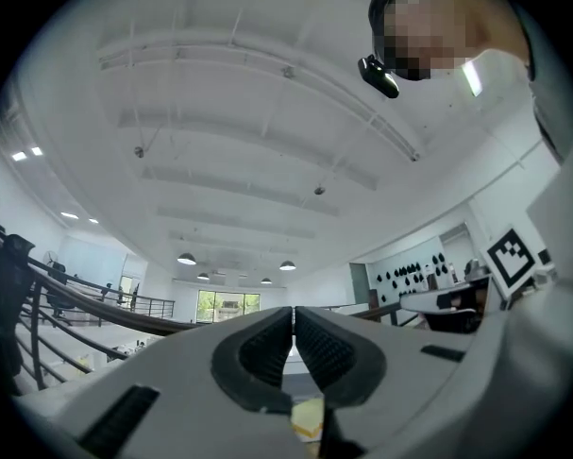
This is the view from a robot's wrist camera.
how far is it the surface at <203, 194> to the surface at <298, 217>
(Unit: m) Roughly 2.84 metres.
how far is it the surface at <407, 269> to the surface at <379, 284>
(Unit: m) Roughly 1.23 metres.
how far is it the surface at <357, 277> to the surface at <211, 219>
(Unit: m) Roughly 5.16 metres.
What depth would a depth sensor at the camera report for the surface at <298, 217>? (Unit: m) Estimated at 4.46 metres.
depth from camera for the surface at <293, 143>
(Unit: m) The depth is 2.38 metres.
Depth check: which is nearer the camera, the surface at <407, 269> or the surface at <379, 284>? the surface at <407, 269>
How far from the camera would you say the surface at <357, 277> is? (Unit: m) 4.37 metres, roughly.
The surface at <203, 194> — depth? (Unit: m) Maybe 3.43 metres.
